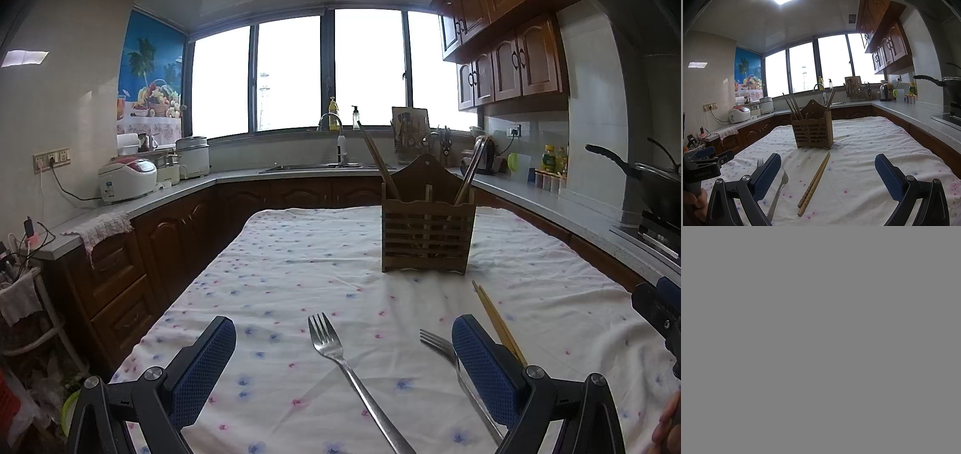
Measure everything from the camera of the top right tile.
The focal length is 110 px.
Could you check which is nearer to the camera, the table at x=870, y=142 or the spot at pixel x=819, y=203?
The spot at pixel x=819, y=203 is nearer the lens.
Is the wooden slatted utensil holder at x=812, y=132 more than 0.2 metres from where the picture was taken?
Yes
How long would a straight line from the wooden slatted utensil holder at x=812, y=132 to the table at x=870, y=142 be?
That's roughly 0.213 metres.
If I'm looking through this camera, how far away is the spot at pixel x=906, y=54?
Its depth is about 0.670 metres.
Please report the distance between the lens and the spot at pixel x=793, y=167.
It's roughly 0.288 metres from the lens.
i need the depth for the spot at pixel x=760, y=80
Maybe 2.222 metres.
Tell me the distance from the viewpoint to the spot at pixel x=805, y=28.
Maybe 1.646 metres.
